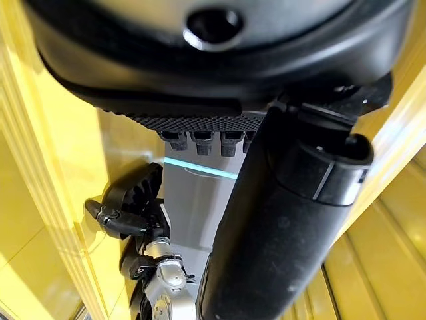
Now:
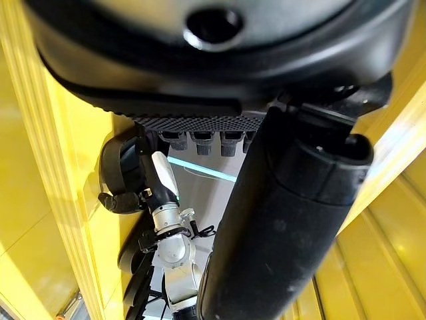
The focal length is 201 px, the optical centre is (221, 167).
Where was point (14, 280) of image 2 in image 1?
[18, 291]
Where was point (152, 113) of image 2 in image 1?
on the gripper
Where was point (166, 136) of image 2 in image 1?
on the gripper
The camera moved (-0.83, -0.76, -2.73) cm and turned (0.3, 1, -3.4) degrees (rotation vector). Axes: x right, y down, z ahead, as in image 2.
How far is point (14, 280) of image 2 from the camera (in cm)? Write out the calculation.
Same point in image 1: (18, 291)
Lens distortion: too large to triangulate
Estimated depth ≈ 68.4 cm
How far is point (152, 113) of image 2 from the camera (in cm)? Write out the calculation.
Same point in image 1: it moves with the camera, so can't triangulate
Estimated depth ≈ 7.1 cm
